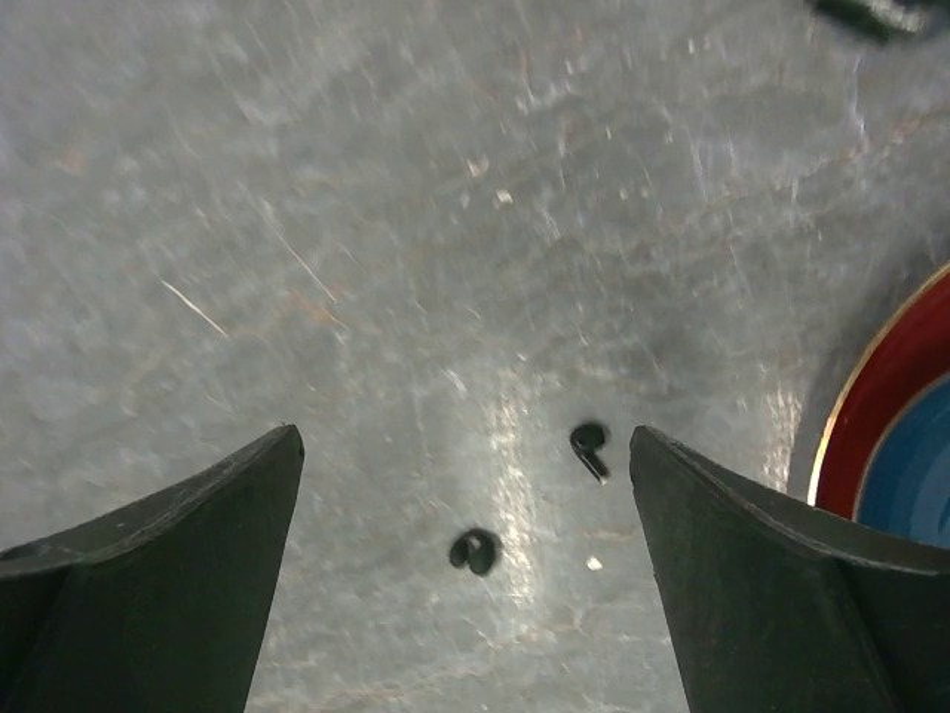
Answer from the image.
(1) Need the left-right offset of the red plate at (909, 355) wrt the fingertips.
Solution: right 18.3 cm
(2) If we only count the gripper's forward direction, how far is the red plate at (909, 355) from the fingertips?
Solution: about 7.2 cm
